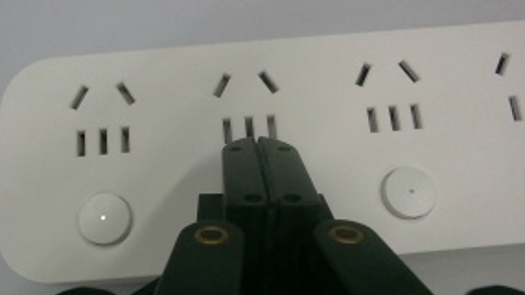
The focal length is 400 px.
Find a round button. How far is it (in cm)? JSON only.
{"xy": [105, 212], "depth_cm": 10.9}
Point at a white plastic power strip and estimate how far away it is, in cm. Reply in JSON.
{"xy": [448, 122], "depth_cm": 11.5}
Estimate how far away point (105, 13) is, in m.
0.16
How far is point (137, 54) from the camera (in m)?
0.12
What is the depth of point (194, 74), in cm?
11.9
